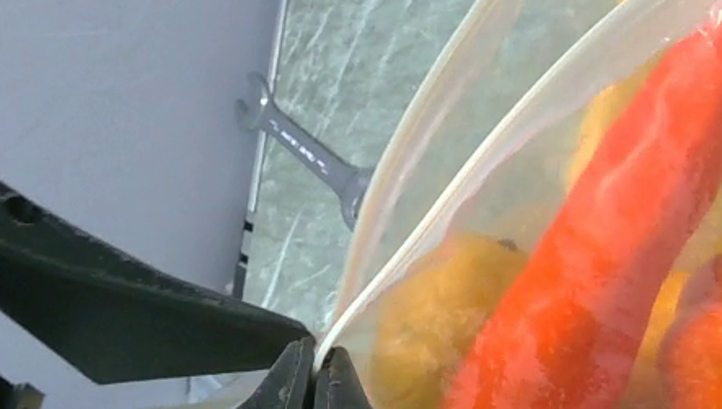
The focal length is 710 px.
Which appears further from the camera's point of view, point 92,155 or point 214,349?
point 92,155

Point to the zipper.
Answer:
(471,176)

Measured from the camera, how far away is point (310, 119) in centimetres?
54.3

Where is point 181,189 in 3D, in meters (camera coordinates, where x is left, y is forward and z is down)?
(0.158, 0.623, -0.012)

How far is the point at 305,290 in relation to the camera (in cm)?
53.1

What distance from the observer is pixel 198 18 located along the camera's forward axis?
0.603 m

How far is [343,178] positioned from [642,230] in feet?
1.190

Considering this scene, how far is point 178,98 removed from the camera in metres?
0.606

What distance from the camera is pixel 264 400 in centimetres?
10.5

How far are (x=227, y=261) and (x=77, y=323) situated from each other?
1.584 feet

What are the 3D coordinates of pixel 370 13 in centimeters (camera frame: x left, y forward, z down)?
(-0.6, 49.4, -12.9)

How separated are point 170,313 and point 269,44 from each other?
496 mm

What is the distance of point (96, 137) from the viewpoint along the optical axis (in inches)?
22.47

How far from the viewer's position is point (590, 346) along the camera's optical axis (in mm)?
146

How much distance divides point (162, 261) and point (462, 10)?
35.0cm

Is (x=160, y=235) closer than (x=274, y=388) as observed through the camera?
No

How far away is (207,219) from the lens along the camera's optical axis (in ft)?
2.112

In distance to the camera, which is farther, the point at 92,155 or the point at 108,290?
the point at 92,155
